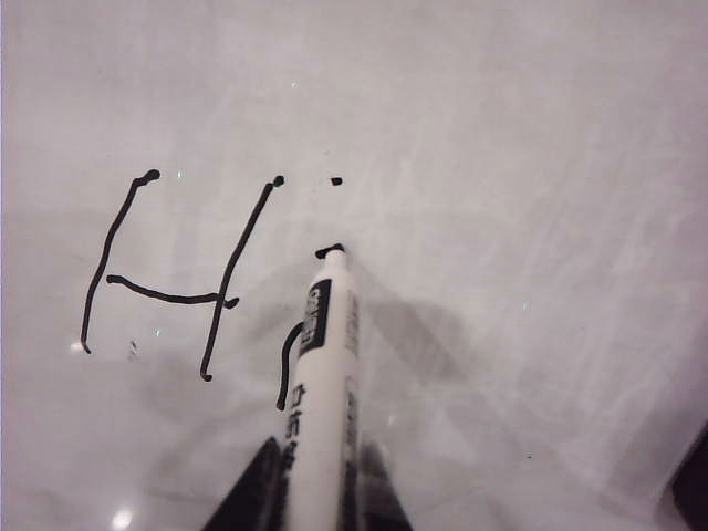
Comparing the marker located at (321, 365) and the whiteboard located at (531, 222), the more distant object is the whiteboard.
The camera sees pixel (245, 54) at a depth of 156 mm.
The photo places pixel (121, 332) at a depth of 196 mm.
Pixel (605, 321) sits 161 mm from the camera.
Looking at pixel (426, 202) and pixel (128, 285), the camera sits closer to pixel (426, 202).
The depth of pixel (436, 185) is 158 mm.
